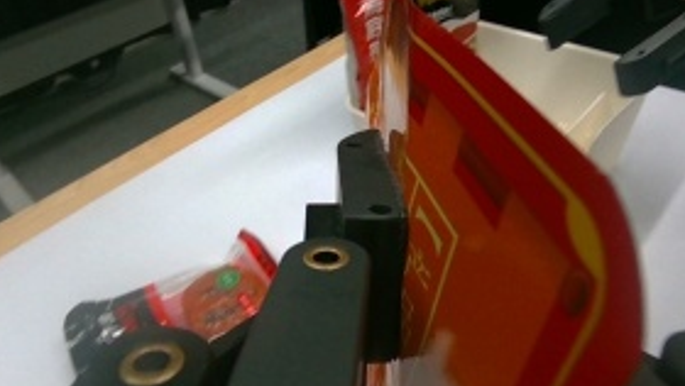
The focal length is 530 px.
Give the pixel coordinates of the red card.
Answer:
[497, 257]

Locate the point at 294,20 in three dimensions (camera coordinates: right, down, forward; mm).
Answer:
(-213, -775, 2394)

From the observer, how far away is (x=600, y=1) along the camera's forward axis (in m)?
0.293

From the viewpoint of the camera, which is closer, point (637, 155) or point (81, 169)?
point (637, 155)

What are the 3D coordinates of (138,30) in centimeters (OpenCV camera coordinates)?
(-70.2, -56.0, 183.5)

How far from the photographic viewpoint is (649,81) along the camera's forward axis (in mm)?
247

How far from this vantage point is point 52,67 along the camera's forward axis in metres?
1.682

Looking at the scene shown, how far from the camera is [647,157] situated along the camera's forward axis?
1.575ft

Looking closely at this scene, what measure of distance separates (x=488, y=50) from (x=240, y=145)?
0.265 meters

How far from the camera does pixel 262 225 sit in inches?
17.92

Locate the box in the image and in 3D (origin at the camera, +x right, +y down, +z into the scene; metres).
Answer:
(551, 86), at (0.194, -0.098, 0.488)

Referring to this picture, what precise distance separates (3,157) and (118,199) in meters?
1.579

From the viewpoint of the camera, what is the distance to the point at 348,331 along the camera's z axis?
6.4 cm

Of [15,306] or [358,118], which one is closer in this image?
[15,306]

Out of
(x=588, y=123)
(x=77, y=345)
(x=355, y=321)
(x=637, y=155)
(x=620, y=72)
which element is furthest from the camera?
(x=637, y=155)

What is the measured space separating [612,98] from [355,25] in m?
0.230

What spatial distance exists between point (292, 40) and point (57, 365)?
79.22 inches

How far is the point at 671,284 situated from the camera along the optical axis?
374mm

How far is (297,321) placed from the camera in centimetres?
6.5
